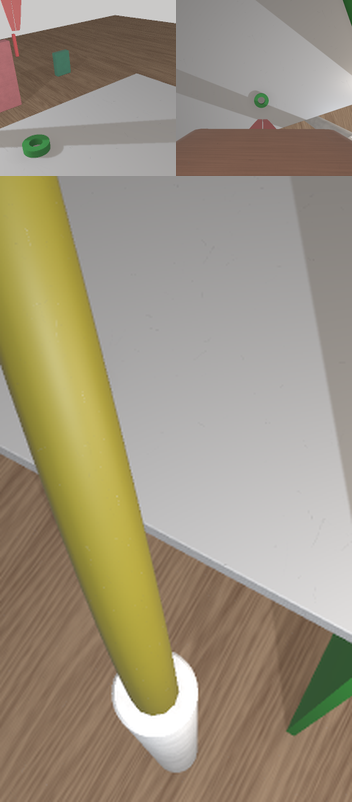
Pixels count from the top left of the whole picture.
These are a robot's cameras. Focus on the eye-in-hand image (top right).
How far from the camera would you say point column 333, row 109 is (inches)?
about 18.1 in

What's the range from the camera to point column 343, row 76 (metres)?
about 0.462 m

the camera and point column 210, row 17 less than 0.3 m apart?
no

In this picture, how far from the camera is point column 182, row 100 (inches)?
about 17.0 in

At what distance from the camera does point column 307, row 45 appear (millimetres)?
about 455 mm

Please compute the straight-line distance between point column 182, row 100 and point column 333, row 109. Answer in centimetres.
about 69.0 cm

